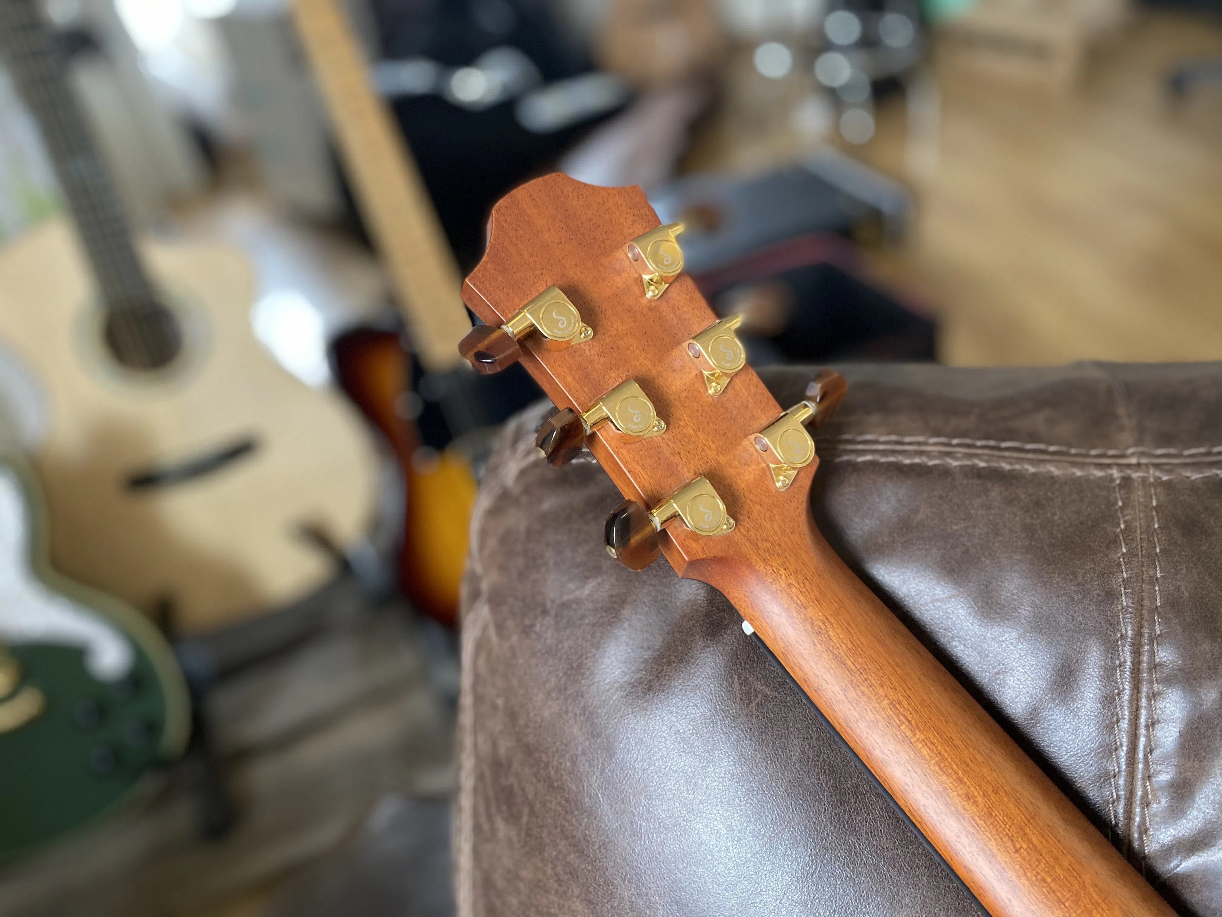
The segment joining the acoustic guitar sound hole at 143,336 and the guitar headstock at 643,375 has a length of 96 cm.
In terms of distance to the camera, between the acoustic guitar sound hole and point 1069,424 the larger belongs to the acoustic guitar sound hole.
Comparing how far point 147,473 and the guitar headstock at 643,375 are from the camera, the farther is point 147,473.
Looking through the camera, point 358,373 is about 142 cm away.
